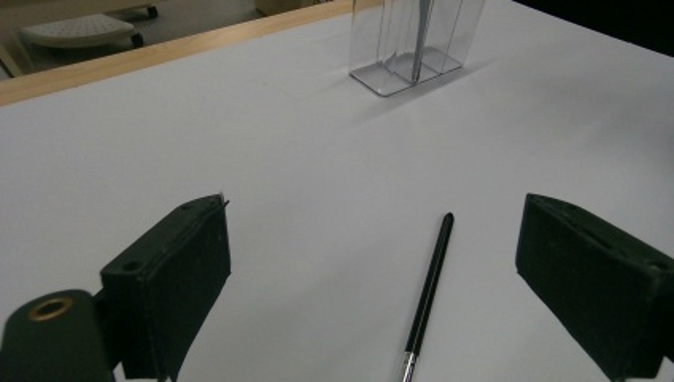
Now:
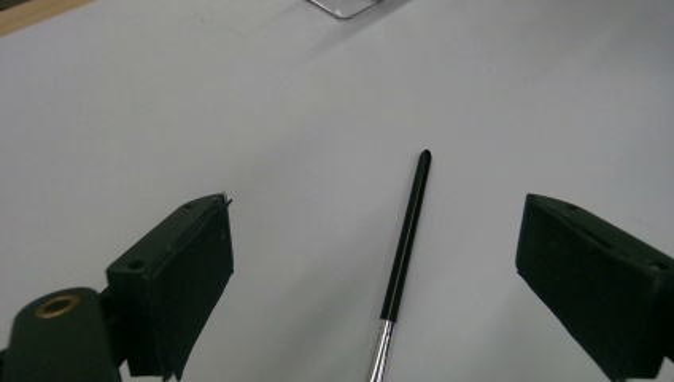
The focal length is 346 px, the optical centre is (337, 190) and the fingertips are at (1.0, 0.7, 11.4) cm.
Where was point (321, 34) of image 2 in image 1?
[363, 106]
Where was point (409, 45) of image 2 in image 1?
[437, 123]
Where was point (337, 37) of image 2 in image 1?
[377, 110]
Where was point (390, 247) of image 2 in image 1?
[413, 293]
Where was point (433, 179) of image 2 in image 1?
[454, 239]
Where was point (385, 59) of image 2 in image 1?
[417, 133]
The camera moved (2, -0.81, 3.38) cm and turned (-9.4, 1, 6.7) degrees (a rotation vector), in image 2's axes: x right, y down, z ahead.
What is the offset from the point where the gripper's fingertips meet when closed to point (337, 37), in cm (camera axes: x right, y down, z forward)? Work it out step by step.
Same point in image 1: (377, 110)
Lens distortion: small
Without the rotation = (377, 110) rotated by (9.4, -1, -6.7) degrees = (359, 43)
Parallax in x = 359 - 337 = 22 px
Pixels from centre = 359 - 337 = 22 px
Depth = (focal length * move right - pixels from centre * move ahead) / parallax = (346 * 2 - 22 * 3.38) / 22 = (692 - 74.36) / 22 = 617.64 / 22 = 28.1 cm
Right of the camera = (x - centre x) * depth / focal length = (337 - 337) * 28.1 / 346 = 0.0 cm
Down from the camera = (y - centre y) * depth / focal length = (37 - 190) * 28.1 / 346 = -12.4 cm
From the fingertips = (right, down, depth) - fingertips = (0.0, -12.4, 28.1) - (1.0, 0.7, 11.4) = (-1.0, -13.1, 16.7) cm
Between the fingers? no
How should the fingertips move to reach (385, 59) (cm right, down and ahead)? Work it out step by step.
Same point in image 1: (417, 133)
Lens distortion: small
Without the rotation = (417, 133) rotated by (9.4, -1, -6.7) degrees = (403, 64)
Parallax in x = 403 - 385 = 18 px
Pixels from centre = 403 - 337 = 66 px
Depth = (focal length * move right - pixels from centre * move ahead) / parallax = (346 * 2 - 66 * 3.38) / 18 = (692 - 223.08) / 18 = 468.92 / 18 = 26.1 cm
Right of the camera = (x - centre x) * depth / focal length = (385 - 337) * 26.1 / 346 = 3.6 cm
Down from the camera = (y - centre y) * depth / focal length = (59 - 190) * 26.1 / 346 = -9.9 cm
From the fingertips = (right, down, depth) - fingertips = (3.6, -9.9, 26.1) - (1.0, 0.7, 11.4) = (2.6, -10.6, 14.7) cm
Between the fingers? no
